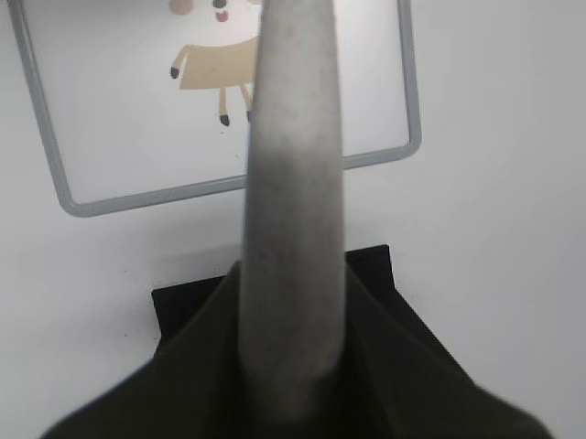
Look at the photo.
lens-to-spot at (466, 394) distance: 6.4 cm
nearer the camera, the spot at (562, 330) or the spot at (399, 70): the spot at (399, 70)
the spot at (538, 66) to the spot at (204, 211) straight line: 22.5 cm
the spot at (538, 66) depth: 27.8 cm
